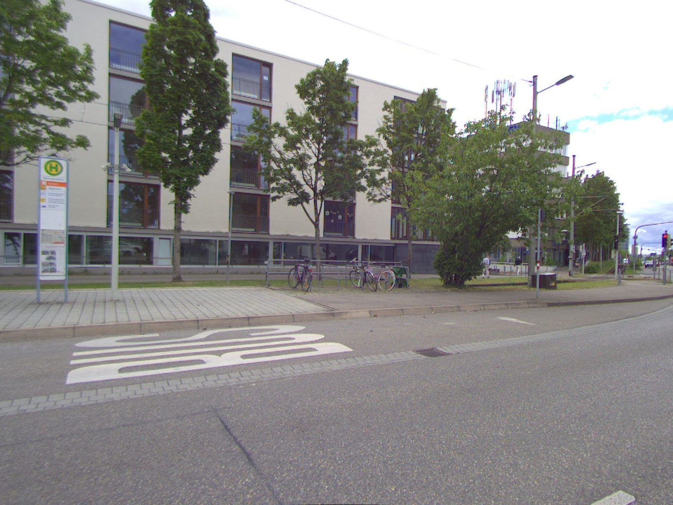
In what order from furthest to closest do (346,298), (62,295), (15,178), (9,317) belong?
(15,178) > (346,298) > (62,295) > (9,317)

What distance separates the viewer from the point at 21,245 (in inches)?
946

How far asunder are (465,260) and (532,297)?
329 centimetres

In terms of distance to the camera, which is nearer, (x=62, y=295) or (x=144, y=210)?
(x=62, y=295)

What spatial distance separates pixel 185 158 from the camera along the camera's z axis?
58.3 feet

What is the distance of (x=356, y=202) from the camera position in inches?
1178

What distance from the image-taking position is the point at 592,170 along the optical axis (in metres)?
59.8

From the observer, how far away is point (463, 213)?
1418 cm

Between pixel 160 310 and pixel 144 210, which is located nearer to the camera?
pixel 160 310

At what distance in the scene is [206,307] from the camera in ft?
29.6

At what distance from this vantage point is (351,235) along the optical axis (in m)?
28.1

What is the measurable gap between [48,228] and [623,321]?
1385 cm

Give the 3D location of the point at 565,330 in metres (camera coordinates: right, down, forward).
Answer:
(5.02, 1.66, 9.00)

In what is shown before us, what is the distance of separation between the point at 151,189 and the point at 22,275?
30.7 ft

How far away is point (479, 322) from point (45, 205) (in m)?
9.91

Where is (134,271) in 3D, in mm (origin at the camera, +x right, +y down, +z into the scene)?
(-10291, 934, 21269)

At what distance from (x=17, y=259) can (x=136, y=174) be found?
680 centimetres

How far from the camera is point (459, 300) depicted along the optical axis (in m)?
11.6

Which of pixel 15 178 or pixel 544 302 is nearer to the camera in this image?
pixel 544 302

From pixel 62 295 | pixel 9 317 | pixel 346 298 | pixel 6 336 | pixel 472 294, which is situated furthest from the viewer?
pixel 472 294

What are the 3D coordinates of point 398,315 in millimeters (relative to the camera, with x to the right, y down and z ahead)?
(1494, 1435, 9835)

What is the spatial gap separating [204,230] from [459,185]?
596 inches

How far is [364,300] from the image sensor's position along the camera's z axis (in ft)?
35.8
